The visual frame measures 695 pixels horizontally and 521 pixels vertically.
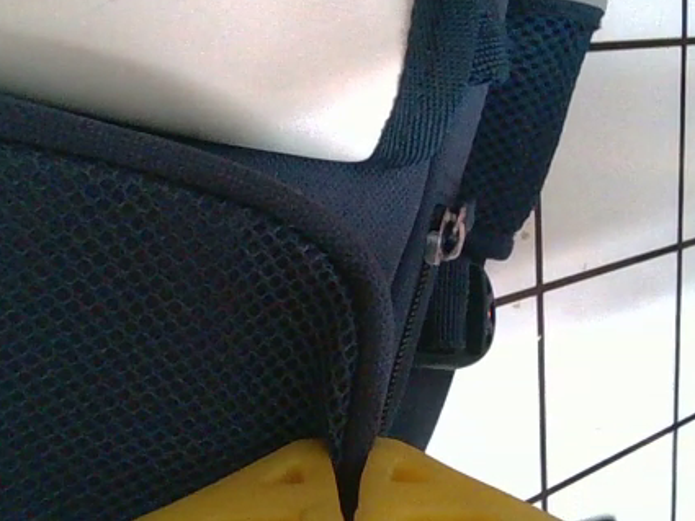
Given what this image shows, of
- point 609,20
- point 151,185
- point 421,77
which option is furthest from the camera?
point 609,20

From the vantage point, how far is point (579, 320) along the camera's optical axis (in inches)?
11.79

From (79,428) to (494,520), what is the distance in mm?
54

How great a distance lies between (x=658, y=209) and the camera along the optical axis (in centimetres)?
31.7

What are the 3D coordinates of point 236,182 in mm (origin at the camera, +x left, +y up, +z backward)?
(14, 10, -82)

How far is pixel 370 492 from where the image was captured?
0.248ft

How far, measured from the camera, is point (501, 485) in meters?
0.290

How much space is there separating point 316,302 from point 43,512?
4.7 cm

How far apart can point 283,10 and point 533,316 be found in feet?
0.715

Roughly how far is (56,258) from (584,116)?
25.0cm

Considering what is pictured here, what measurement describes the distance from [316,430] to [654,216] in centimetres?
27.7

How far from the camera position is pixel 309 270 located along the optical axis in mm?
85

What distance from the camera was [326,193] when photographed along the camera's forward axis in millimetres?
106

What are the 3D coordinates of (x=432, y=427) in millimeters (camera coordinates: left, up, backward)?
(-33, -65, -255)

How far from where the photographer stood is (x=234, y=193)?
0.270 feet

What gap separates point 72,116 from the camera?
0.077 meters

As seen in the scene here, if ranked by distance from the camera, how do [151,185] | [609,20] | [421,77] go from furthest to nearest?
[609,20], [421,77], [151,185]

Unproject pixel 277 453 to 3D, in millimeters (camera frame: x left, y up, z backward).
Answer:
(9, -26, -87)

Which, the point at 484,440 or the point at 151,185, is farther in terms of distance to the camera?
the point at 484,440

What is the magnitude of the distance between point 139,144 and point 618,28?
26.3 cm

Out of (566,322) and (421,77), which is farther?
(566,322)

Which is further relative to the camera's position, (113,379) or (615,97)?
(615,97)

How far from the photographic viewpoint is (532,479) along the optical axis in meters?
0.301
